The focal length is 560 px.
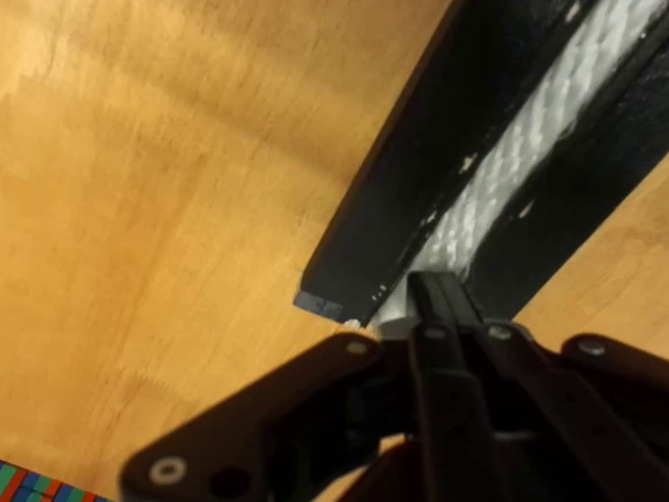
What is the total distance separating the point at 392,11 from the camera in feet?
0.606

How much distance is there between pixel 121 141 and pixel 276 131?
0.064 meters

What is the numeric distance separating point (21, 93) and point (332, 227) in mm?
139

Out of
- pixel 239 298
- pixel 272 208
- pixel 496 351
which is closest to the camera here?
pixel 496 351

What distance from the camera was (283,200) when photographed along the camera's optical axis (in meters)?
0.234

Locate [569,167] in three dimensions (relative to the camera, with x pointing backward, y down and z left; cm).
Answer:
(-15.0, -2.2, -6.3)

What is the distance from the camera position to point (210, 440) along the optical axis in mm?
92

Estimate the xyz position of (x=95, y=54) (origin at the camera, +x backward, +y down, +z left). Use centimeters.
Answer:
(-20.5, -7.2, 8.8)

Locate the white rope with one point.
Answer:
(527,138)

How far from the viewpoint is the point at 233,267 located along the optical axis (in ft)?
0.848

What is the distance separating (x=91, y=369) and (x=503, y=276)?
0.798 ft

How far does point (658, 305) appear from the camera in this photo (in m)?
0.244

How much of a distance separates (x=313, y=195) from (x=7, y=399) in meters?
0.247

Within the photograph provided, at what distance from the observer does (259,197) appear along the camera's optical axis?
234 mm

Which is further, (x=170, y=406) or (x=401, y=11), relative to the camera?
(x=170, y=406)

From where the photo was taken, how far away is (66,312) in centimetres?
28.9

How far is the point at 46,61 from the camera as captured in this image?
0.209 m

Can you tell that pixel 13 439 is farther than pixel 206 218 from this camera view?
Yes

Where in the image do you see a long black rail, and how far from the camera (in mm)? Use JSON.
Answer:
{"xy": [432, 158], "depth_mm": 153}
